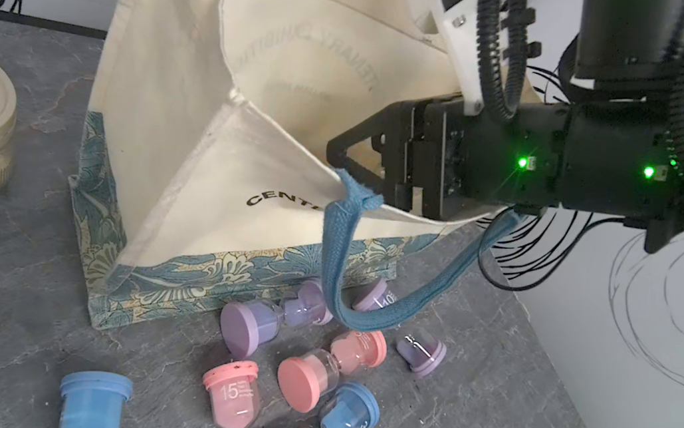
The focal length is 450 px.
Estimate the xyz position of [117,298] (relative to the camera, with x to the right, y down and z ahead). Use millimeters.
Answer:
(-163, 58, 308)

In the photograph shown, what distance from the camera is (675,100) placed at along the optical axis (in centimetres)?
21.4

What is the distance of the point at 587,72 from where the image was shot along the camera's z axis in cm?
23.9

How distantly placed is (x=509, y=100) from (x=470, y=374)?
14.82 inches

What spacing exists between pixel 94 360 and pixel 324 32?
11.57 inches

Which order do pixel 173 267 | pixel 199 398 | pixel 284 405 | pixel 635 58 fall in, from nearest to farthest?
pixel 635 58
pixel 173 267
pixel 199 398
pixel 284 405

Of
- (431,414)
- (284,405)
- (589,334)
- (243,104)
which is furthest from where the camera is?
(589,334)

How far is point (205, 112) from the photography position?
198 mm

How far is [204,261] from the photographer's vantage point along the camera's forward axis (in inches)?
11.97

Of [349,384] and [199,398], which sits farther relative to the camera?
[349,384]

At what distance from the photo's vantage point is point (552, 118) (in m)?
0.260

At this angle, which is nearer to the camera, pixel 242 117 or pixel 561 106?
pixel 242 117

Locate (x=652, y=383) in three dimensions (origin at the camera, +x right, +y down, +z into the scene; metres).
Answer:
(0.412, 0.214, 0.619)

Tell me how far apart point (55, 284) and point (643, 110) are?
1.250 ft

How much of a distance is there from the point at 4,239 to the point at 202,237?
0.157m

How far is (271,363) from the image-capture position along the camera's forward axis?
1.269 ft

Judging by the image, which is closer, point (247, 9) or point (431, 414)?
point (247, 9)

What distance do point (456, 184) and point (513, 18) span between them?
3.58 inches

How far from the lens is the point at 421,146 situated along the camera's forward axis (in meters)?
0.277

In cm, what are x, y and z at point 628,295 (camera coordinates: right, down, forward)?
(38.8, 10.6, 63.8)

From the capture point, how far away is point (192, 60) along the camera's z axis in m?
0.213

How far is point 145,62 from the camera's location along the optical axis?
0.826 ft

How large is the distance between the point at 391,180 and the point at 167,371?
0.217 metres
